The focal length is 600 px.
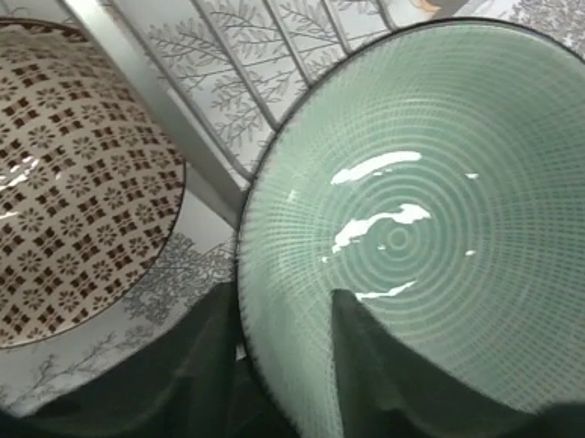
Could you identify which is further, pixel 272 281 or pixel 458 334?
pixel 458 334

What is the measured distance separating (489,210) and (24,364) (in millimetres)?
240

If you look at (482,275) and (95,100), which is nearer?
(482,275)

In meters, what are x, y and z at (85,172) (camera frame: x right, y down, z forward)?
(-0.085, -0.019, 0.242)

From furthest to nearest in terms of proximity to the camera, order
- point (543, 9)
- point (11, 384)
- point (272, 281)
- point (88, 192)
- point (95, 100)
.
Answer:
point (543, 9) → point (11, 384) → point (88, 192) → point (95, 100) → point (272, 281)

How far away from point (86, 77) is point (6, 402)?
18.3 cm

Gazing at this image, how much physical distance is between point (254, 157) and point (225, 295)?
19.4 centimetres

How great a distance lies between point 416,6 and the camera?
336 mm

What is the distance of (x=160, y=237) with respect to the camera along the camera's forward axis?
0.229m

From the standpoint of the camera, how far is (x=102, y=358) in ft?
1.059

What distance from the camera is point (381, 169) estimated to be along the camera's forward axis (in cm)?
16.3

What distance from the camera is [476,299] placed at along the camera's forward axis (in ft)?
0.567

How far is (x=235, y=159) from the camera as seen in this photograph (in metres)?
0.296

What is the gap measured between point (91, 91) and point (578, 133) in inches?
6.44

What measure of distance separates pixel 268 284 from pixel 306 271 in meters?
0.019

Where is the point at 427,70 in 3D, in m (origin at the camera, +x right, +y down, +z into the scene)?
(0.032, -0.036, 0.142)

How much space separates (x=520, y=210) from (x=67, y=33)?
0.140m

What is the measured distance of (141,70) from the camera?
151 mm

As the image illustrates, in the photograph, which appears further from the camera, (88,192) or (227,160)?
(227,160)

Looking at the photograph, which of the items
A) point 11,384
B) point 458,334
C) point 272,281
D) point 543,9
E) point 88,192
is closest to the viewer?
point 272,281

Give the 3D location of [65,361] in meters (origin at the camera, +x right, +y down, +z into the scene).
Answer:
(-0.119, 0.075, 0.308)

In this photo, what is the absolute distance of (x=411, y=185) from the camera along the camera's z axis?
168 millimetres

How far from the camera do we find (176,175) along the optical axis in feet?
0.725
